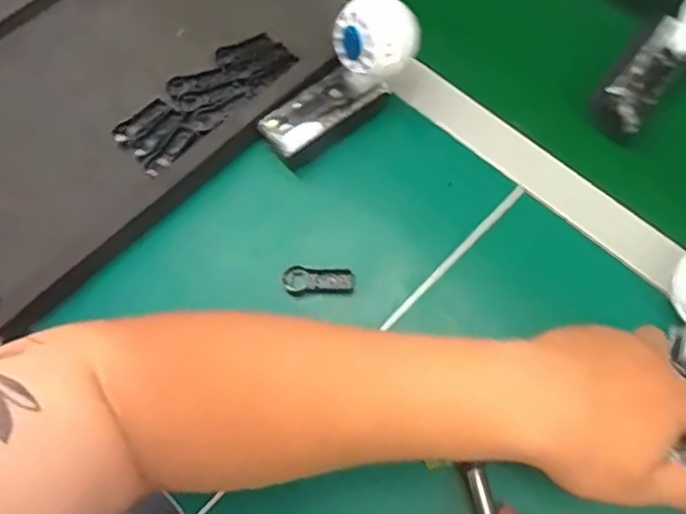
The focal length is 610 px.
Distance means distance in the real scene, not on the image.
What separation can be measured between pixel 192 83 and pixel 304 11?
271mm

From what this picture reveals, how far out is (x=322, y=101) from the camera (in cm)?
51.5

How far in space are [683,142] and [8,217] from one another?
0.608 metres

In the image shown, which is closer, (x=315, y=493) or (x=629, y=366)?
(x=629, y=366)

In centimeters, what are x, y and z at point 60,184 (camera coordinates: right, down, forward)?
(-23.4, -6.1, 53.7)

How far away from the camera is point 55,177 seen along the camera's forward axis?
543 mm

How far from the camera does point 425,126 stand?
0.516 m

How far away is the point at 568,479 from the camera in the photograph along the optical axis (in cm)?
32.2

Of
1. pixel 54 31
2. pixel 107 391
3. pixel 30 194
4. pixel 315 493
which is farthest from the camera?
pixel 54 31

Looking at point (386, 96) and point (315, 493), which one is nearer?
point (315, 493)

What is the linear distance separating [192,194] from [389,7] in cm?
22.1

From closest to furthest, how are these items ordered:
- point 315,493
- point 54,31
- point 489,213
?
point 315,493
point 489,213
point 54,31

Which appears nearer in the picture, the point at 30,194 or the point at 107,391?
the point at 107,391

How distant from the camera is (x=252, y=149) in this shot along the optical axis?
529mm

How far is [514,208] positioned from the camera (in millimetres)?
485

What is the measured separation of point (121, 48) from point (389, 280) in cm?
36.0

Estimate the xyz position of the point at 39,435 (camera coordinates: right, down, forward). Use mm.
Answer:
(-132, 78, 284)

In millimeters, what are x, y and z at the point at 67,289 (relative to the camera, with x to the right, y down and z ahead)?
(-210, 24, 496)

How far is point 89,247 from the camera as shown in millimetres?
498

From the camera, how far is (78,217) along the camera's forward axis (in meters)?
0.512

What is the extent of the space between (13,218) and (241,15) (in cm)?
34.2

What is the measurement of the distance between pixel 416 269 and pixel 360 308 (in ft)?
0.175

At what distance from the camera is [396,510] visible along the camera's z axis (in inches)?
16.05
